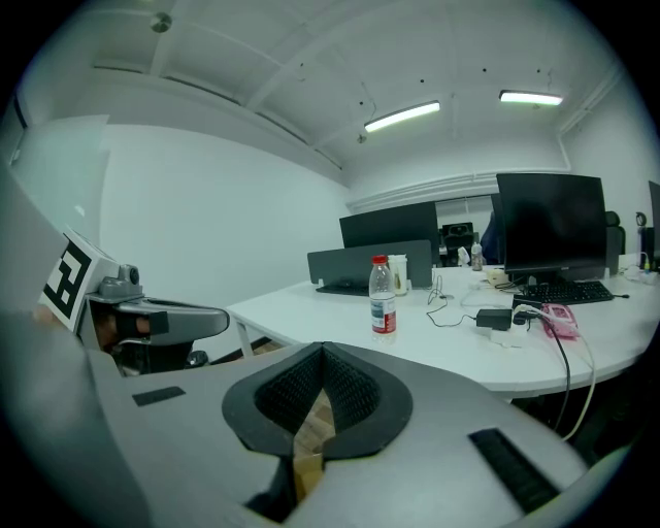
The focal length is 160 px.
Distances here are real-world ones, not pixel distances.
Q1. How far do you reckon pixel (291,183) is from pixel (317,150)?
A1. approx 142cm

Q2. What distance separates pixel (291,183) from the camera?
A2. Estimated at 220cm.

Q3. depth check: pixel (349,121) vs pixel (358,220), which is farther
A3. Pixel (349,121) lies farther out.

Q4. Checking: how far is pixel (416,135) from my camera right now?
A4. Close to 255cm.

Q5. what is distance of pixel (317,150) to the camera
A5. Somewhere near 289cm.

